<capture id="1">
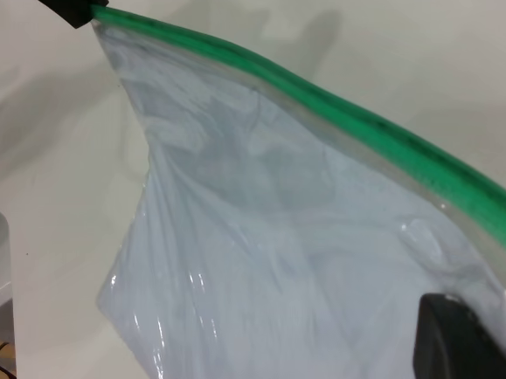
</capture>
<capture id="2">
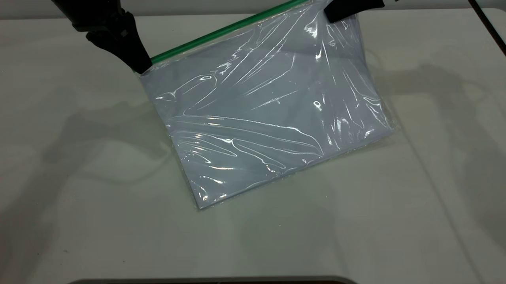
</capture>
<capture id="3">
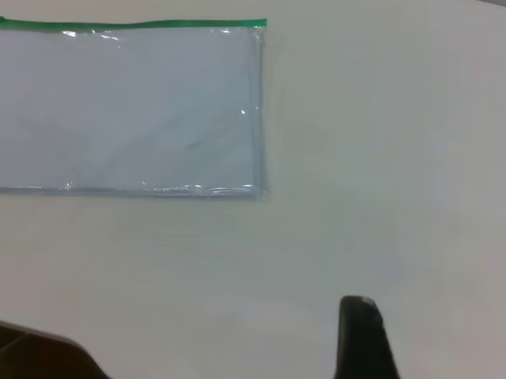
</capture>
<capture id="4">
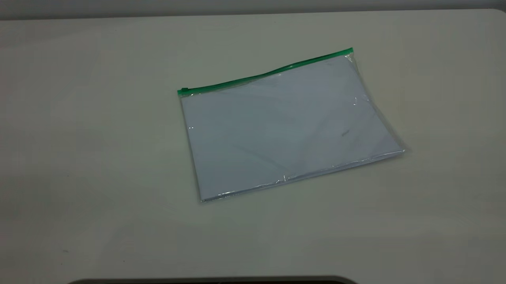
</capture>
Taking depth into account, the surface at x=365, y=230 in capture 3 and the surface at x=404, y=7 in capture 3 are 32.8 centimetres apart.
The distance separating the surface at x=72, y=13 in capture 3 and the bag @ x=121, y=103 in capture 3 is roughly 14.5 centimetres.
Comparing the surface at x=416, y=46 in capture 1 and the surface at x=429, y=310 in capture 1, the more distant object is the surface at x=416, y=46 in capture 1.
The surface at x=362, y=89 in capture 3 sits 60.6 centimetres from the camera.
